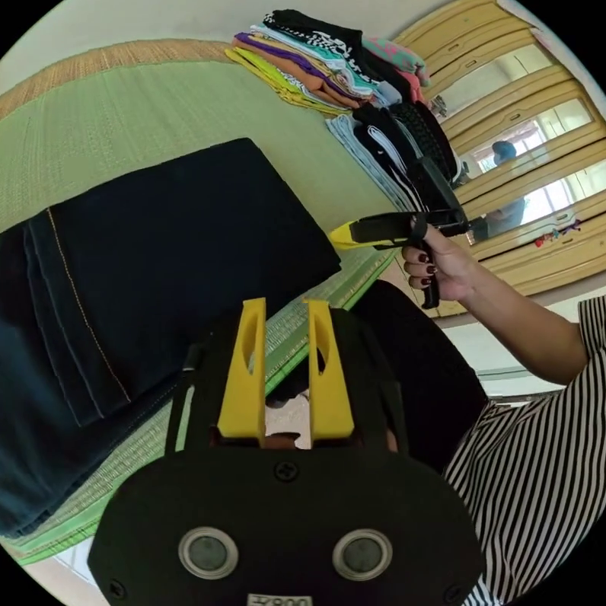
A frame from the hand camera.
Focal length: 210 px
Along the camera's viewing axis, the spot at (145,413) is 149 mm out.
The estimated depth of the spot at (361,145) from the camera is 503 mm.
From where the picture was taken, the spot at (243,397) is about 69 mm away.
